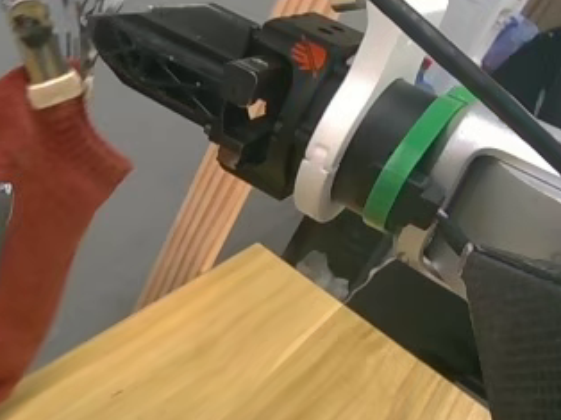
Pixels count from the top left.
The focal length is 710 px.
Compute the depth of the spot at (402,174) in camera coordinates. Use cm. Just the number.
21.6
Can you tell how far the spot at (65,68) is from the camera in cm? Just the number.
22.1
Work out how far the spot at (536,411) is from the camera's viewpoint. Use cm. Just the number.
9.0
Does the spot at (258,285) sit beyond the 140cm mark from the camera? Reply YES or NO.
NO.
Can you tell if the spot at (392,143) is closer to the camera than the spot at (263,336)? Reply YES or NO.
YES.
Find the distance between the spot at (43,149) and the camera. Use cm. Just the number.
24.0
